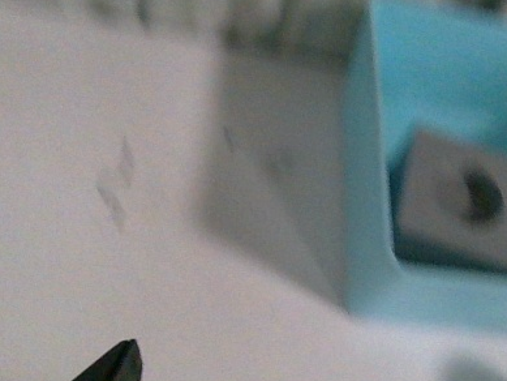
| gripper tip distance to the round-recess cube at 468,200 (mm) | 298 |
